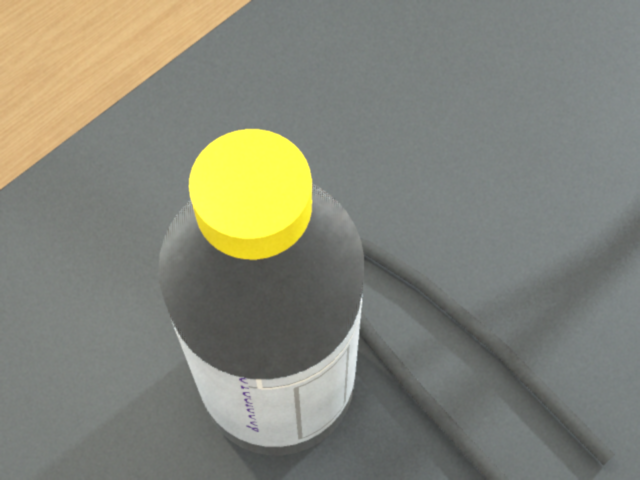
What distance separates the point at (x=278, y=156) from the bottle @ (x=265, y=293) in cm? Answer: They're about 4 cm apart.
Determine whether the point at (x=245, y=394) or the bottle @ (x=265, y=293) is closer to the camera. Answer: The bottle @ (x=265, y=293) is closer to the camera.
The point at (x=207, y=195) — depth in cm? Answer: 26 cm, roughly.
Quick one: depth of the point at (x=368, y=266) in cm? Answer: It's 44 cm away.
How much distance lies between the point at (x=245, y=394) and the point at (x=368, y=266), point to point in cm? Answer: Best guess: 12 cm.
